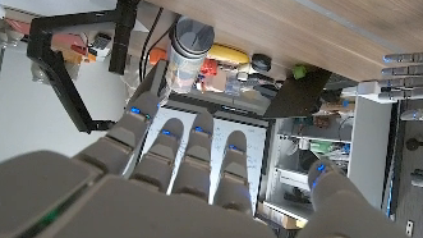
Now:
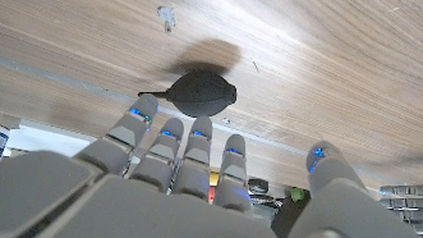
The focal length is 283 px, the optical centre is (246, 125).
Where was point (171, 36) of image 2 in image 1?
out of view
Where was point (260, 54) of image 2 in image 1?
out of view
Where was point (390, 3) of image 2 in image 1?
out of view
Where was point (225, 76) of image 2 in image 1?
out of view
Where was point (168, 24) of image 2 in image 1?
out of view
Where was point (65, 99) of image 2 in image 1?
out of view
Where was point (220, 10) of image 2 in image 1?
out of view
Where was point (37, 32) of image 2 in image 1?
out of view
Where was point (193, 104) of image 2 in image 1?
out of view
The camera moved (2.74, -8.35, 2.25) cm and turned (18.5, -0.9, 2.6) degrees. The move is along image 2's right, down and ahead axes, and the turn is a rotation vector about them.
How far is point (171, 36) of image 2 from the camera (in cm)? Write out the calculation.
Same point in image 1: out of view, so can't triangulate
Depth: about 29.4 cm
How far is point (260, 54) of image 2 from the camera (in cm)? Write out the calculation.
Same point in image 1: out of view, so can't triangulate
Depth: about 30.5 cm
